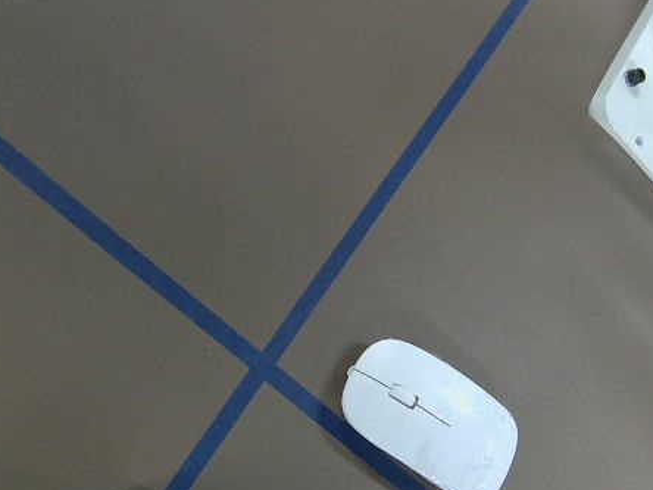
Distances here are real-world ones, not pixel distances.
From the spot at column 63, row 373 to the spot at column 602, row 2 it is 42.4 centimetres.
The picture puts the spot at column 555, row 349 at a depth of 42.6 centimetres.
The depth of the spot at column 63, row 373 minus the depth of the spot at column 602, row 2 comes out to -18.8 centimetres.
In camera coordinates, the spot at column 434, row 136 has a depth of 40.9 centimetres.
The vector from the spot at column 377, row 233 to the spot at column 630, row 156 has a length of 20.8 centimetres.
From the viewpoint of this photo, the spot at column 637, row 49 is 47.3 centimetres away.
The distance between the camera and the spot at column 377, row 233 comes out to 38.2 centimetres.
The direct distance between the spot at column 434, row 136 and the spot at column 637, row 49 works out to 17.1 centimetres.
